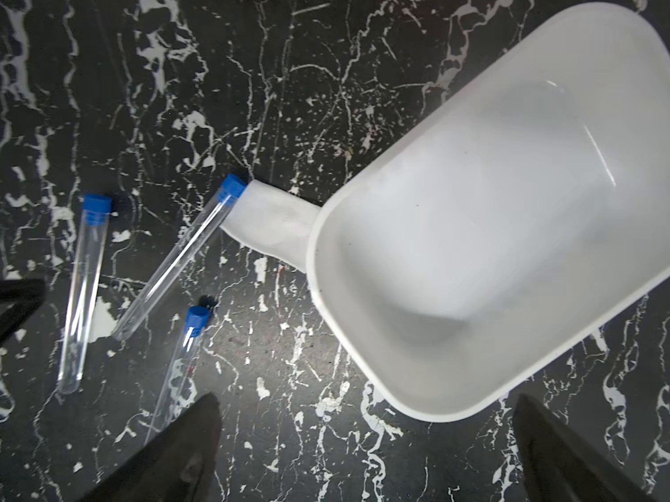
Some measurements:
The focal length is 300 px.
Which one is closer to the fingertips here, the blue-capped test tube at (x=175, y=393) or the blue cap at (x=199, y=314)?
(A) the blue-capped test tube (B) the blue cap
B
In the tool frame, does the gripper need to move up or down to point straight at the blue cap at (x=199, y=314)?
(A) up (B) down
B
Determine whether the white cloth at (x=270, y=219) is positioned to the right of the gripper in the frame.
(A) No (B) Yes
A
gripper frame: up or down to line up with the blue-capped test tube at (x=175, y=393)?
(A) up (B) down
B
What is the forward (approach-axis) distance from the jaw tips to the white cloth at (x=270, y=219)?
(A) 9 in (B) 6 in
B
